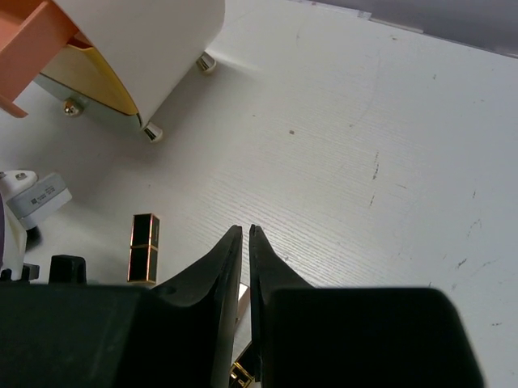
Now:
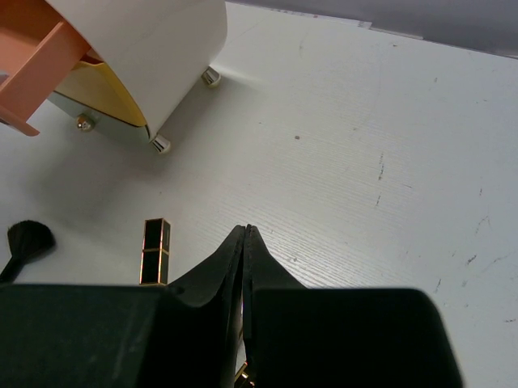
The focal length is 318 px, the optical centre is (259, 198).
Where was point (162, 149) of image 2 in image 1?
[154, 137]
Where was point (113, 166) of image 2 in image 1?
[102, 154]
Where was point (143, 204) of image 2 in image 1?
[132, 195]
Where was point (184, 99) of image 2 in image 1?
[176, 86]
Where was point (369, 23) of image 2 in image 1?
[369, 14]
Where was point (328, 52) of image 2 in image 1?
[327, 43]
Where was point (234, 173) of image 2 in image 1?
[227, 166]
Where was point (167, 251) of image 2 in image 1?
[156, 247]
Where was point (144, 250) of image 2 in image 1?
[132, 247]
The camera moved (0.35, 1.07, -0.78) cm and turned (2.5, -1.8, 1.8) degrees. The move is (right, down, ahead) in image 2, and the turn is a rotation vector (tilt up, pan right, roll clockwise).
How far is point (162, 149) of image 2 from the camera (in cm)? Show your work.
In image 1: (154, 137)
Lens distortion: small
Corrected for the turn = (154, 137) rotated by (-2.5, 1.8, -1.8) degrees = (164, 155)
Disparity in y = 155 - 149 = 6 px, too small to triangulate
Depth ≈ 41.8 cm
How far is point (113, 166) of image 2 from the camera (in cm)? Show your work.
In image 1: (102, 154)
Lens distortion: small
Corrected for the turn = (102, 154) rotated by (-2.5, 1.8, -1.8) degrees = (114, 173)
Disparity in y = 173 - 166 = 7 px, too small to triangulate
Depth ≈ 43.1 cm
